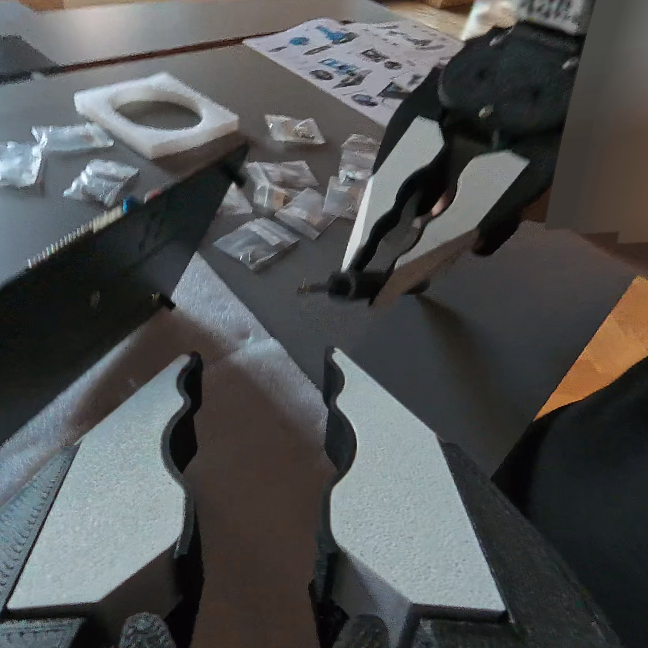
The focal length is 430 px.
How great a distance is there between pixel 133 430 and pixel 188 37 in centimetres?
70.9

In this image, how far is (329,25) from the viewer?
75.8 cm

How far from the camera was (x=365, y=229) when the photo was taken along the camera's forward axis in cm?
25.9

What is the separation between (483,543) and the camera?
71mm

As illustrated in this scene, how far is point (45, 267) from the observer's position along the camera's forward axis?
0.376ft

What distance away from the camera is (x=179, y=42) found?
630 millimetres

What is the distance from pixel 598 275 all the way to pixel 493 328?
0.158 m

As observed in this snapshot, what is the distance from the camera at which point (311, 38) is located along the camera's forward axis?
2.393 ft

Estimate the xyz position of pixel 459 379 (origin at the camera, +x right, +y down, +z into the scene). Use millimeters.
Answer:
(90, 43, 311)

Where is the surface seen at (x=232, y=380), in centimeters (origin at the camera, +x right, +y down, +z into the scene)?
(-5.8, 3.7, 25.6)

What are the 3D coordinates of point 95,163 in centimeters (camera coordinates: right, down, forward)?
(-20.6, -13.8, 38.2)

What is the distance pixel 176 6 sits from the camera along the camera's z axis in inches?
28.45

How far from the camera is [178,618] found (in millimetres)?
158

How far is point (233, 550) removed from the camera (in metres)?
0.185

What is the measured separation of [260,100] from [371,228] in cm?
38.0
